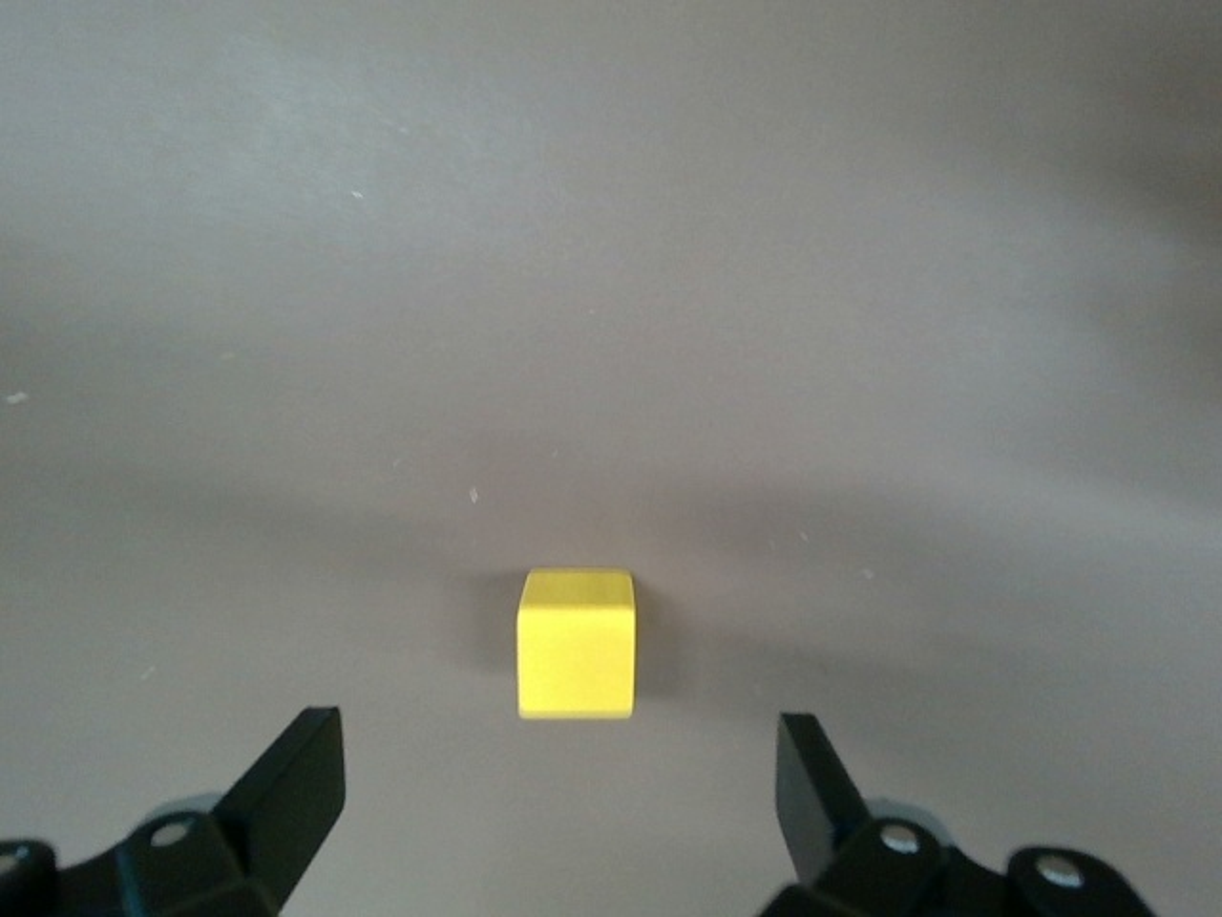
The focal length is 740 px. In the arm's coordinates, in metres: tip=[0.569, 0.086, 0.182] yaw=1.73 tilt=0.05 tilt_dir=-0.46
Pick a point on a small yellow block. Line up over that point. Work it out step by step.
Small yellow block: at (575, 612)
Where the gripper would land: (601, 524)
Error right in the image ≈ -0.009 m
Error up in the image ≈ -0.026 m
Image right, in the arm's axes = (cos(yaw), sin(yaw)) = (cos(1.73), sin(1.73)) = (-0.159, 0.987)
Image up, in the arm's axes = (-sin(yaw), cos(yaw)) = (-0.987, -0.159)
Move = error right × image right + error up × image up = -0.009 × (-0.159, 0.987) + (-0.026) × (-0.987, -0.159) = (0.027, -0.005) m
Target = tip + move = (0.569, 0.086) + (0.027, -0.005) = (0.596, 0.081) m
Distance to move = √(0.027² + (-0.005)²) = 0.027 m
Lined up before the move (within 0.02 m)? 0.027 ≥ 0.02, so no
